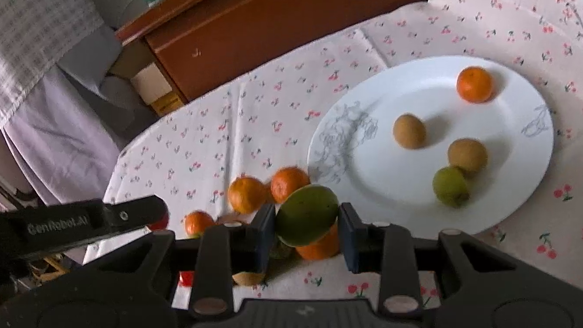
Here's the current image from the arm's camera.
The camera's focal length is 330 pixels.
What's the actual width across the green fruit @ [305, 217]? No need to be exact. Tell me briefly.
The green fruit @ [305, 217]: about 3cm.
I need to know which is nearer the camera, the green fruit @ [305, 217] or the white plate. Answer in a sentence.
The green fruit is closer to the camera.
